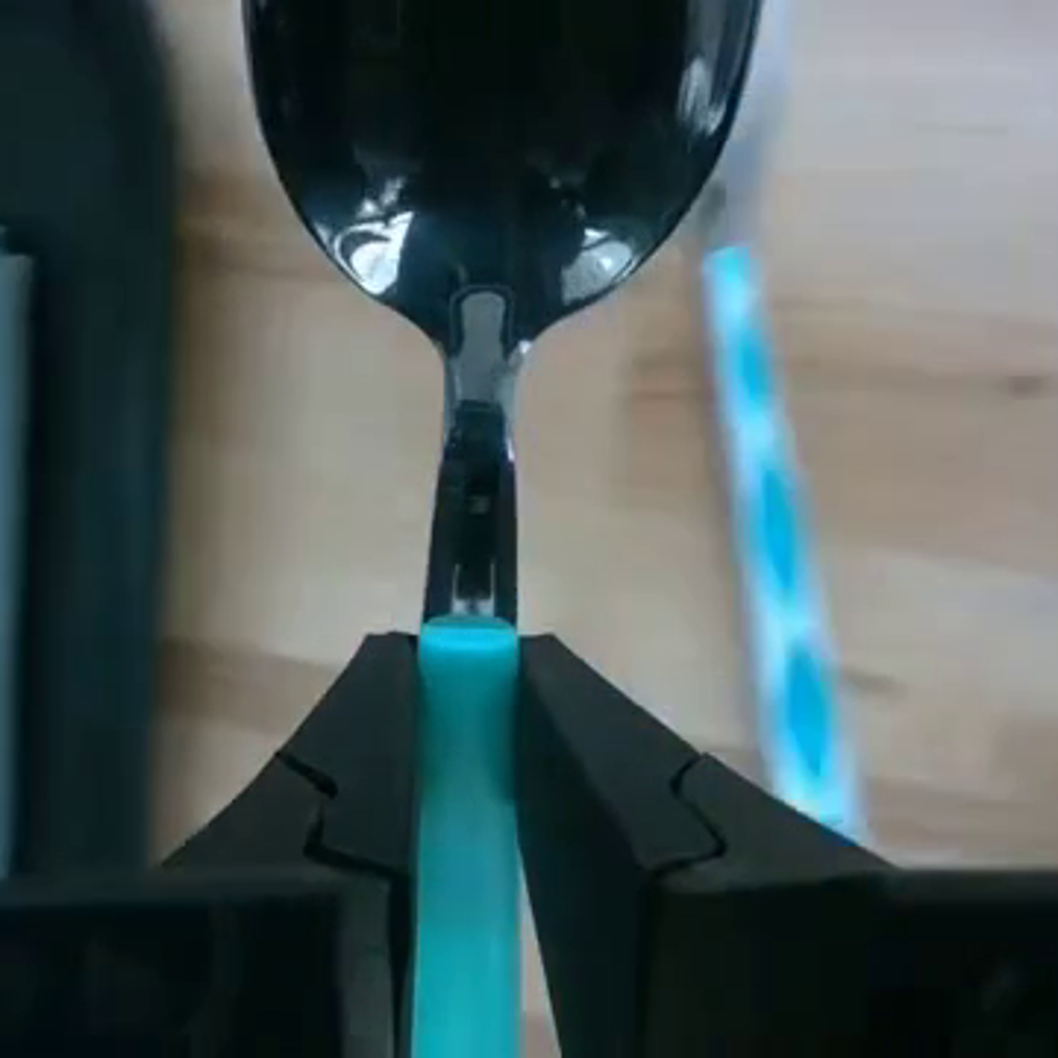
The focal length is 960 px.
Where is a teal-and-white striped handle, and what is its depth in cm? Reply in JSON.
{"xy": [792, 648], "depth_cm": 17.6}
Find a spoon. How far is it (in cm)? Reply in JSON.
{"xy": [498, 130], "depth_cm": 10.9}
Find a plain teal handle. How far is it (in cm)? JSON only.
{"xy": [465, 971], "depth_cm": 9.6}
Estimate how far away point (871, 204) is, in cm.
16.7
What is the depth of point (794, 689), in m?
0.177
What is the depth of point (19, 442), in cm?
21.6
